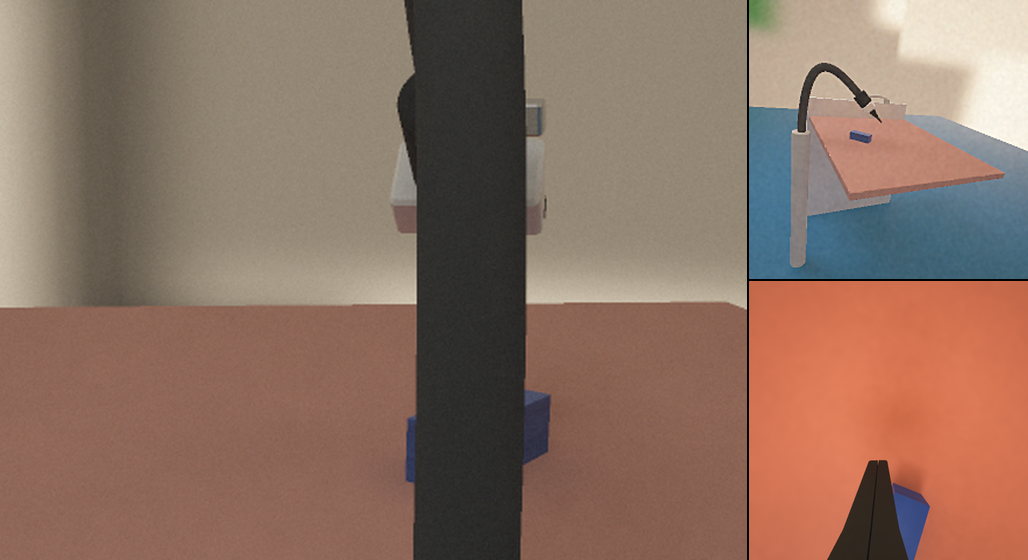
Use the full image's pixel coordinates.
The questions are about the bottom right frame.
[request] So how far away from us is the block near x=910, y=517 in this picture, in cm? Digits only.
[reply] 16
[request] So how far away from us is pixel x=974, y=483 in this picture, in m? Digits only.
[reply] 0.20
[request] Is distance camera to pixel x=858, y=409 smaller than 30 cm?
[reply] Yes
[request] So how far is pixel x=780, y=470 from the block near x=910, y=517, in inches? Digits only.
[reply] 8
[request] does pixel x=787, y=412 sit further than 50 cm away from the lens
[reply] No
